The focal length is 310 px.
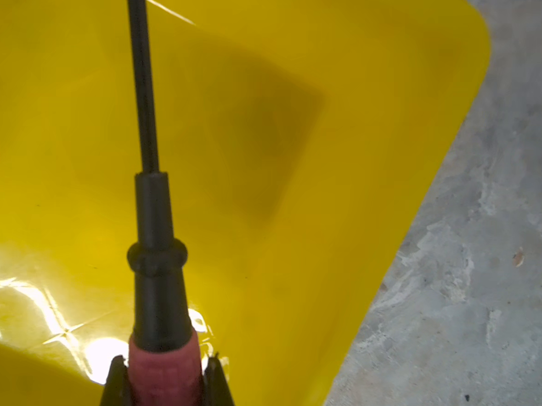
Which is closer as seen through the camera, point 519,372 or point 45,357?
point 45,357

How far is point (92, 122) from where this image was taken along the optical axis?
13.3 centimetres

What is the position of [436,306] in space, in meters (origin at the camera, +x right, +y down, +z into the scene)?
(0.095, 0.058, 0.220)

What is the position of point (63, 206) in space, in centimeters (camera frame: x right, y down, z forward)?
(-10.2, 0.2, 13.4)

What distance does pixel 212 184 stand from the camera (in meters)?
0.16

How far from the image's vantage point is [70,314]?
0.470 ft

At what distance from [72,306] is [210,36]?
0.14 m

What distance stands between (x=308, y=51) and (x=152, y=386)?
0.479 ft

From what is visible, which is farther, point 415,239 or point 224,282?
point 415,239

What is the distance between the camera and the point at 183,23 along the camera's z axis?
0.448ft

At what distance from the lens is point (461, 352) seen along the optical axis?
0.23 meters

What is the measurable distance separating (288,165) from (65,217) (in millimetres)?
116

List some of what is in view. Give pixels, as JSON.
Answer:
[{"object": "screwdriver", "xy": [157, 282]}]

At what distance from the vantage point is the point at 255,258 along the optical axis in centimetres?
17.0

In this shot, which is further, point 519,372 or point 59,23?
point 519,372

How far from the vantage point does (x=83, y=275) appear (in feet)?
0.47

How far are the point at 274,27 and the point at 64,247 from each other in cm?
14.4

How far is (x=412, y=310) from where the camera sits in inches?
8.46
